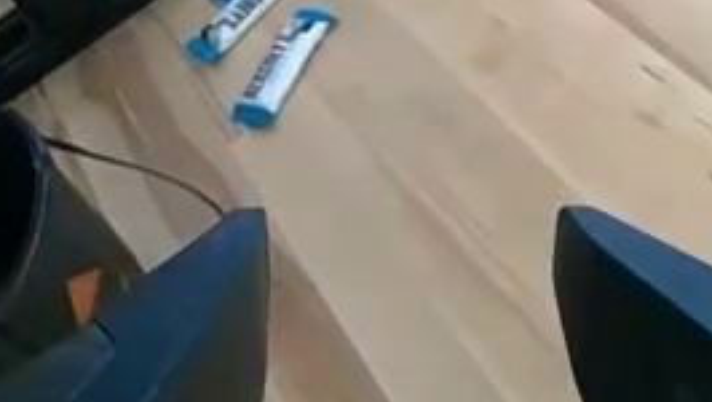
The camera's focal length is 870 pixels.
[INFO] the spot at pixel x=38, y=392 depth from viewpoint: 6.4 cm
[INFO] the spot at pixel x=651, y=355 depth from viewpoint: 8.3 cm
[INFO] the spot at pixel x=515, y=317 depth from viewpoint: 42.0 cm
[INFO] the spot at pixel x=164, y=352 depth from viewpoint: 7.0 cm
[INFO] the spot at pixel x=183, y=105 depth from viewpoint: 57.6 cm
